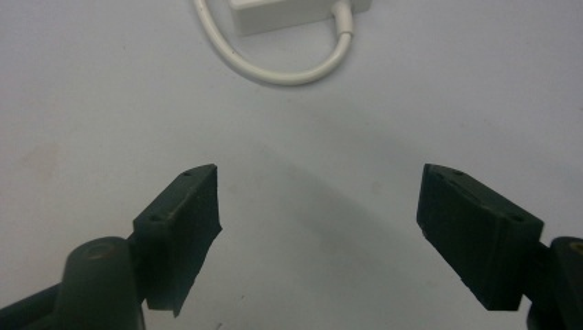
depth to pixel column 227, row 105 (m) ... 0.18
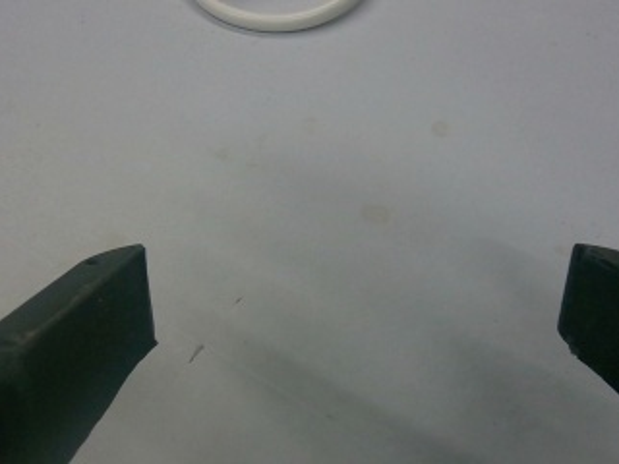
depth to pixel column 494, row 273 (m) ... 0.13
